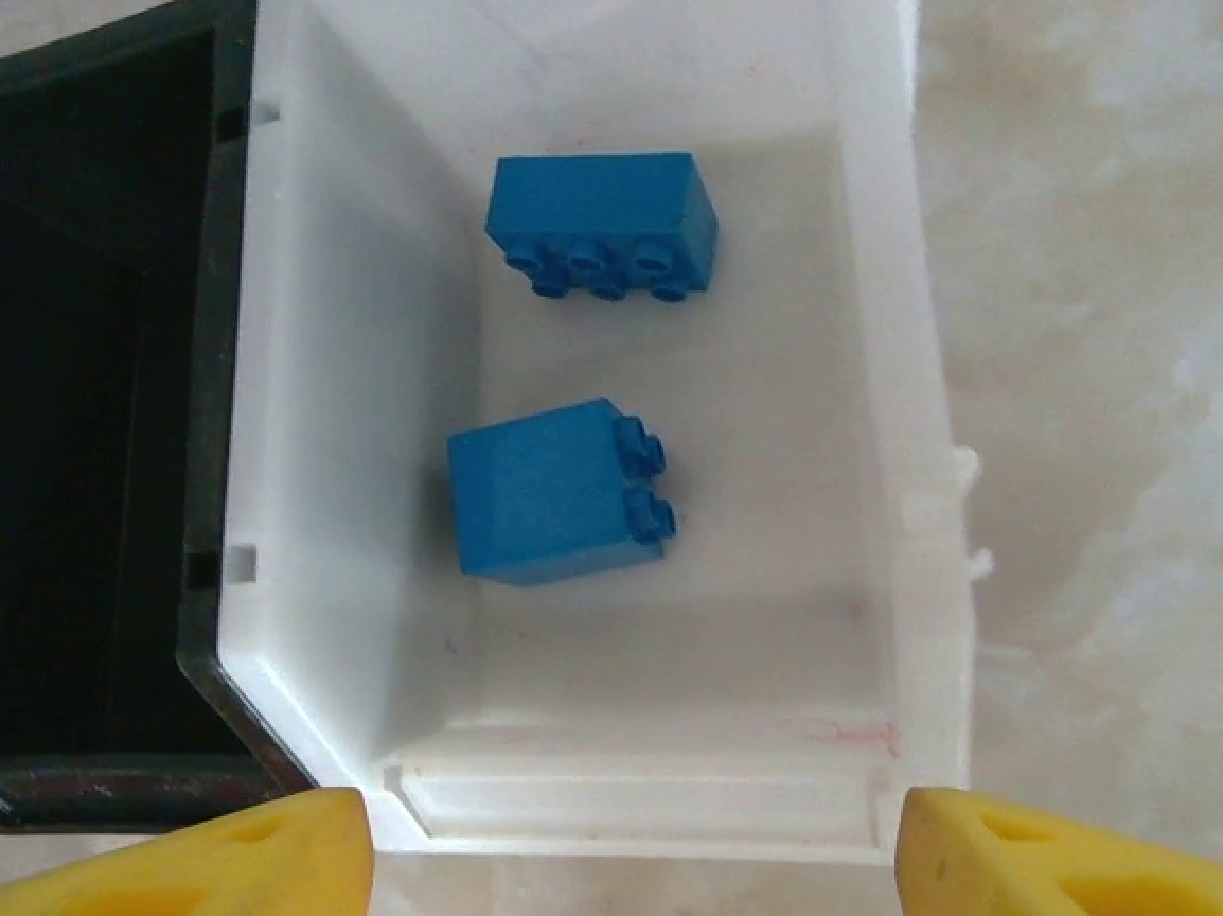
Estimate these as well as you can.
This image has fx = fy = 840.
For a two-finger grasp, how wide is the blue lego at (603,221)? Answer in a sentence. The estimated width of the blue lego at (603,221) is 3.4 centimetres.
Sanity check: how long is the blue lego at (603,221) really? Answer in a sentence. The real-world length of the blue lego at (603,221) comes to approximately 5.6 centimetres.
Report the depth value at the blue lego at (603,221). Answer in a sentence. Seen from the camera, the blue lego at (603,221) lies at a depth of 18.6 centimetres.
